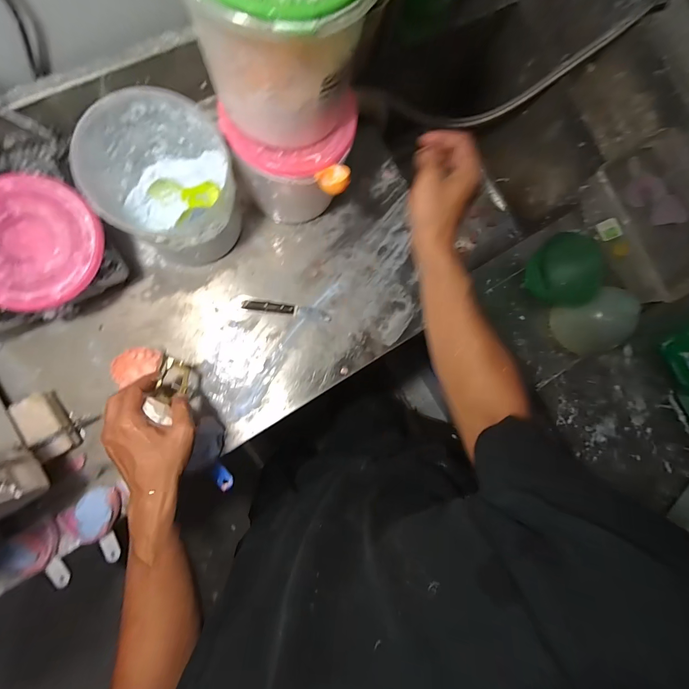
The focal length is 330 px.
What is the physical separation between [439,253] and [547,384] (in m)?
0.371

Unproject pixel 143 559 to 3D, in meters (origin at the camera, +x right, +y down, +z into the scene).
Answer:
(-0.206, 0.220, 0.342)

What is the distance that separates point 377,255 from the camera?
0.566 meters

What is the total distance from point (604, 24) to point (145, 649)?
3.694ft

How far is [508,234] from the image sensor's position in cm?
98.6

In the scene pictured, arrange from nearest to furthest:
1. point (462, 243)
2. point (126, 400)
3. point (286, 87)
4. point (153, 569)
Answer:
point (286, 87) → point (153, 569) → point (126, 400) → point (462, 243)

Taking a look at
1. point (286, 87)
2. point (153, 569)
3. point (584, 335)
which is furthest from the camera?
point (584, 335)

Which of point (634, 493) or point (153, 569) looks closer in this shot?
point (153, 569)

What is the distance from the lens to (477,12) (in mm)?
641

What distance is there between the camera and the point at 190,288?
51.9cm

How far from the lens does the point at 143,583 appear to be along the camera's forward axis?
340 millimetres

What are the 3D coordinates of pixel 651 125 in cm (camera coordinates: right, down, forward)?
(59.6, -42.4, 63.9)

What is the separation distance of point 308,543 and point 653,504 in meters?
0.656

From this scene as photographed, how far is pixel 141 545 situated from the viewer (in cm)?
34.7

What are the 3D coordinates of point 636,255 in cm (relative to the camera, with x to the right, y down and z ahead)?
(53.7, -16.4, 60.5)

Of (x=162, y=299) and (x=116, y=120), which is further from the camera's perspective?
(x=162, y=299)

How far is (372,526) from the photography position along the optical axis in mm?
316

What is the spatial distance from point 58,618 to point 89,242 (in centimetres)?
156.9

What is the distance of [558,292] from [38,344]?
2.699ft

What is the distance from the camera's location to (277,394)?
531 millimetres

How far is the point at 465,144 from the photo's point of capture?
359 mm

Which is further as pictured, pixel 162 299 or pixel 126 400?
pixel 162 299

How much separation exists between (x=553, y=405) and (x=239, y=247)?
1.961 ft
